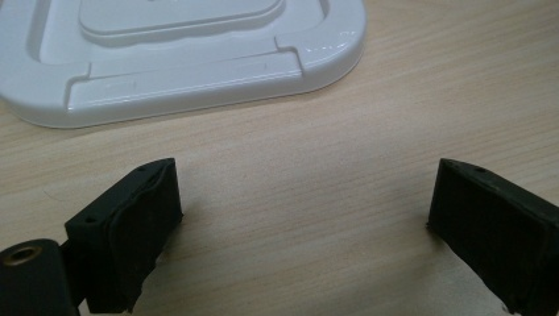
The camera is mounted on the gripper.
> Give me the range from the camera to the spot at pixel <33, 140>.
The camera is 118 mm from the spot at pixel <33, 140>.
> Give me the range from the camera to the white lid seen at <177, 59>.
The camera is 126 mm from the white lid seen at <177, 59>.
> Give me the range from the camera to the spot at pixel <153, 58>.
The camera is 127 mm from the spot at pixel <153, 58>.
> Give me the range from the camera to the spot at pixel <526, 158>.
The camera is 113 mm from the spot at pixel <526, 158>.
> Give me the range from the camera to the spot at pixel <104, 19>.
The camera is 133 mm from the spot at pixel <104, 19>.
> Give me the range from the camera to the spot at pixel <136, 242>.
The camera is 67 mm from the spot at pixel <136, 242>.
